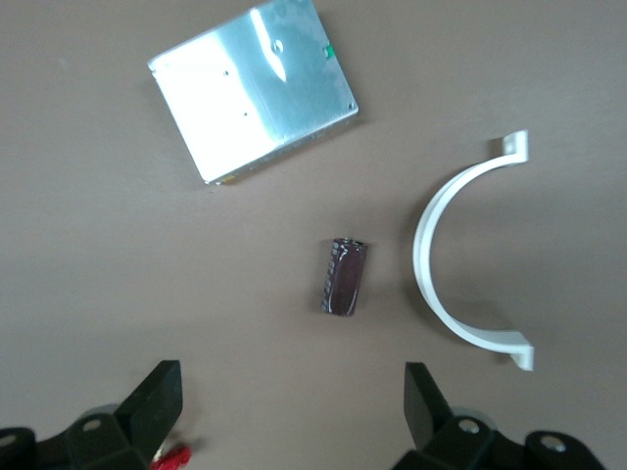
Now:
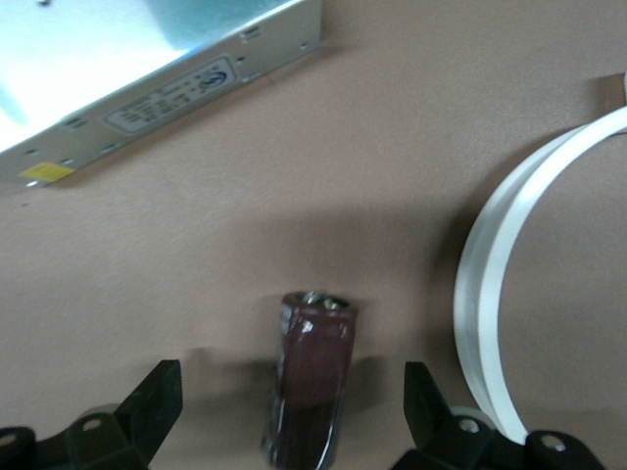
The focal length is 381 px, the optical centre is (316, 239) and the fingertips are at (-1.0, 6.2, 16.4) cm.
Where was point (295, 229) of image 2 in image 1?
[339, 208]
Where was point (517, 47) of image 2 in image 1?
[451, 123]
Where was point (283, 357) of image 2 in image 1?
[333, 264]
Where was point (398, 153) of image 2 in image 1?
[390, 173]
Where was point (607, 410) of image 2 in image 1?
[487, 302]
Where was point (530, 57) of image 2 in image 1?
[456, 128]
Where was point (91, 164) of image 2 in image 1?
[242, 174]
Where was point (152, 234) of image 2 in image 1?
[270, 208]
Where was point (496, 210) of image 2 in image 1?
[432, 203]
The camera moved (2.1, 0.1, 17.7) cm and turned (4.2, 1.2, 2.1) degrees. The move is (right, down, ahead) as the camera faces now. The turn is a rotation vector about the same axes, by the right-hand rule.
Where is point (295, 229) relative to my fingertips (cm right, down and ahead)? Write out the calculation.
Same point in image 1: (339, 208)
Lens distortion: small
Without the rotation = (339, 208) rotated by (-4.2, -1.2, -2.1) degrees = (330, 235)
Shift in x = 330 - 295 = 35 px
Pixels from centre = 330 - 316 = 14 px
Depth = (focal length * move right - pixels from centre * move ahead) / shift = (381 * 2.1 - 14 * 17.7) / 35 = (800.1 - 247.8) / 35 = 552.3 / 35 = 15.8 cm
Right of the camera = (x - centre x) * depth / focal length = (295 - 316) * 15.8 / 381 = -0.9 cm
Down from the camera = (y - centre y) * depth / focal length = (229 - 239) * 15.8 / 381 = -0.4 cm
Offset = (right, down, depth) - fingertips = (-0.9, -0.4, 15.8) - (-1.0, 6.2, 16.4) = (0.1, -6.6, -0.6) cm
Is that point where the fingertips would close? no
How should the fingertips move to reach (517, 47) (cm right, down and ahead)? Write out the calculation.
Same point in image 1: (451, 123)
Lens distortion: small
Without the rotation = (451, 123) rotated by (-4.2, -1.2, -2.1) degrees = (436, 149)
Shift in y = 149 - 47 = 102 px
Pixels from centre = 149 - 239 = -90 px
Depth = (focal length * move down - pixels from centre * move ahead) / shift = (381 * 0.1 - (-90) * 17.7) / 102 = (38.1 - (-1593)) / 102 = 1631.1 / 102 = 16.0 cm
Right of the camera: about 8.6 cm
Down from the camera: about -8.2 cm
Offset = (right, down, depth) - fingertips = (8.6, -8.2, 16.0) - (-1.0, 6.2, 16.4) = (9.6, -14.4, -0.4) cm
Is that point where the fingertips would close? no
